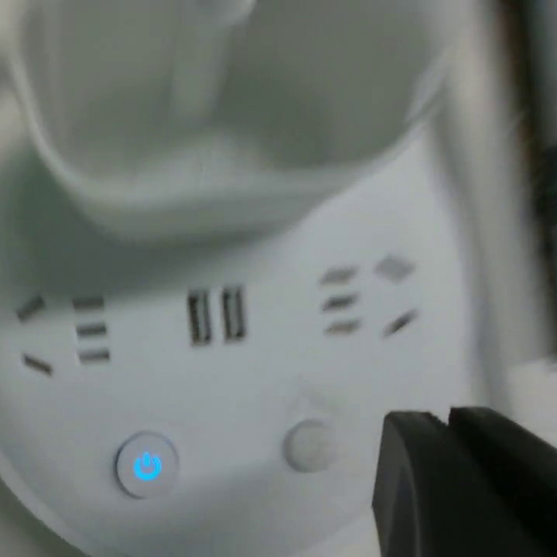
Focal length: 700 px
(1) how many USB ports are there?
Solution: Two USB ports
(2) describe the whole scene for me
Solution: A white, rounded power hub with sockets, USB ports and a power button lit blue fills most of the view. A pale, open container sits at the top, and black gripper fingers show at the bottom right. The image is a bit blurry.
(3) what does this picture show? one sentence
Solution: A close-up of a white rounded power hub with sockets, USB ports and round buttons, with a pale open container above it.
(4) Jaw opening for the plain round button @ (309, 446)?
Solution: 1.4 cm
